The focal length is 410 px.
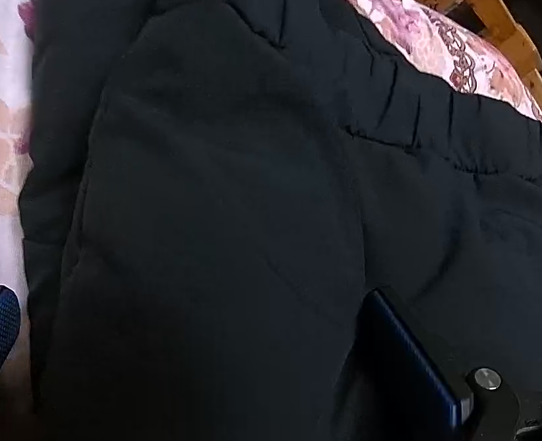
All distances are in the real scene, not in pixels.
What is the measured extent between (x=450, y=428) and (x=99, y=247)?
0.271ft

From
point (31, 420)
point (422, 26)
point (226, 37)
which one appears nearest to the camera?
point (31, 420)

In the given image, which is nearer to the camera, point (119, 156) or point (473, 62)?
point (119, 156)

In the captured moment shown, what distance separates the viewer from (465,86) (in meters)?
0.38

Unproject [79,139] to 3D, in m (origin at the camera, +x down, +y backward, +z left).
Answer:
(-0.021, -0.096, 0.050)

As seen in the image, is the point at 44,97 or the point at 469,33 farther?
the point at 469,33

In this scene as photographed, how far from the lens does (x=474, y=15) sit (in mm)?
583

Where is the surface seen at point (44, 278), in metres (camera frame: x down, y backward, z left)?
(0.016, -0.090, 0.057)

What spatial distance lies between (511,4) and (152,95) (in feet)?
10.60

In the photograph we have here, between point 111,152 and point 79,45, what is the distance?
4.1cm

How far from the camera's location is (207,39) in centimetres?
9.8

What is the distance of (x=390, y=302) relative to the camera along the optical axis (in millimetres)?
105

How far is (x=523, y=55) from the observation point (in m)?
0.60

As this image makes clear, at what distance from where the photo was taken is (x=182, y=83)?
0.10m

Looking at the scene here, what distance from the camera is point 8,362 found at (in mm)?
81

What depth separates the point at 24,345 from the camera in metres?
0.09

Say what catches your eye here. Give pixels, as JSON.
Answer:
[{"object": "dark garment", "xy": [282, 190]}]
